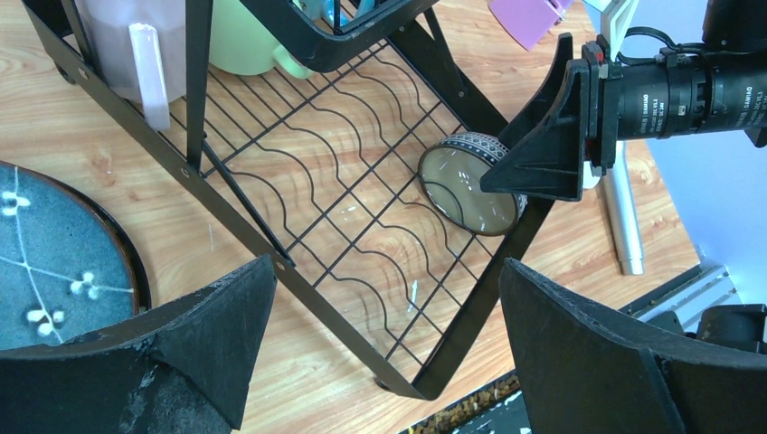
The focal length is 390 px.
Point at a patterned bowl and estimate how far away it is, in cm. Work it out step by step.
Pixel: (464, 154)
Edges: (437, 143), (516, 222)
Span in pixels = sqrt((516 - 437)^2 + (222 - 143)^2) = 112 px
Real span ≈ 11.5 cm
Depth = focal length * real span / span in pixels = 390 * 11.5 / 112 = 40.0 cm
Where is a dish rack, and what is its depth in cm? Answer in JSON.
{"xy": [291, 151], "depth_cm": 38.0}
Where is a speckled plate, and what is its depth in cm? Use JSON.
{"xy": [75, 289], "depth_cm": 24.0}
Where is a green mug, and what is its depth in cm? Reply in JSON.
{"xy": [249, 51], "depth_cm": 34.1}
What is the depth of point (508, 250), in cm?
43.7
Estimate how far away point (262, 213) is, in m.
0.352
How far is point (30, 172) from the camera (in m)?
0.239
